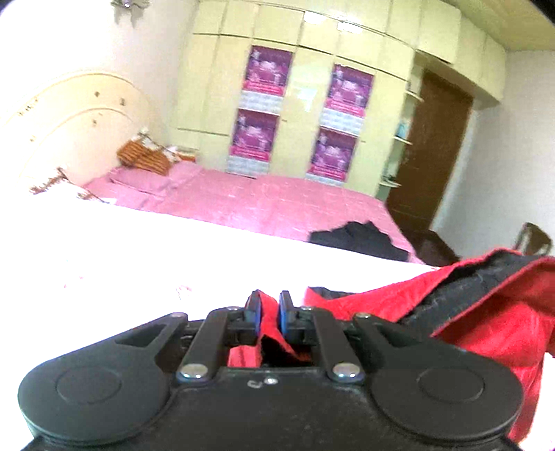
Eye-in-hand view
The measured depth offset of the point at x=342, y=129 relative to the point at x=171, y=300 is 180 cm.
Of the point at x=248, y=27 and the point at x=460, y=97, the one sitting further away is the point at x=460, y=97.
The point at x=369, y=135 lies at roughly 218 cm from the camera.
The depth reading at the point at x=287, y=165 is 232 cm.
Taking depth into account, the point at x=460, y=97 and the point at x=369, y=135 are 163 cm apart.
